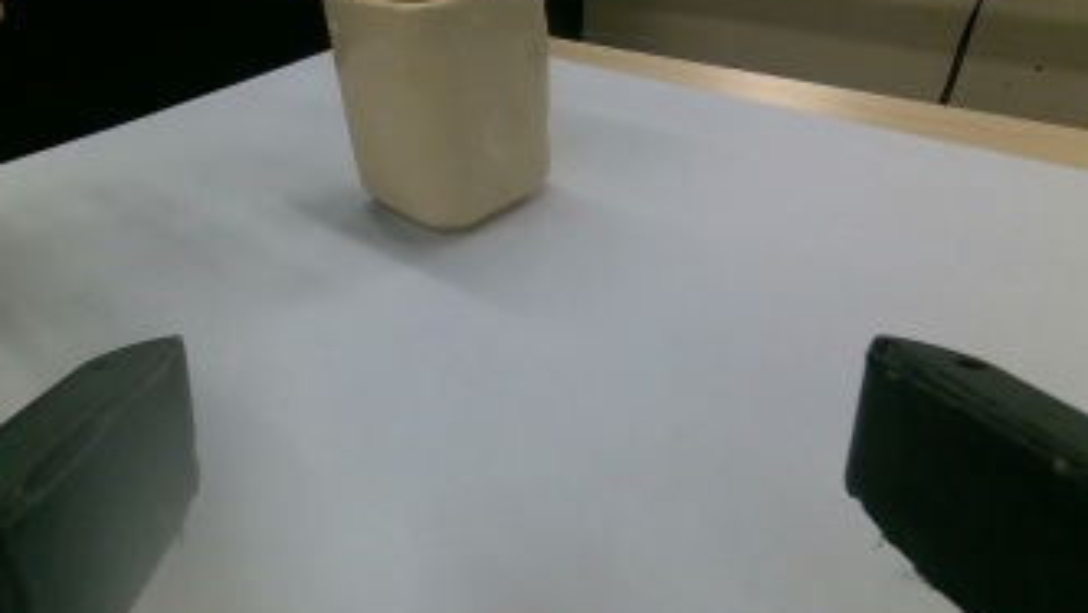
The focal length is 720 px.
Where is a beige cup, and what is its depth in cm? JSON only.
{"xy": [440, 50], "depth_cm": 29.4}
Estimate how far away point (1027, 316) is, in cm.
25.6
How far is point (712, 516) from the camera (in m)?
0.206
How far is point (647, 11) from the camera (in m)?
1.549
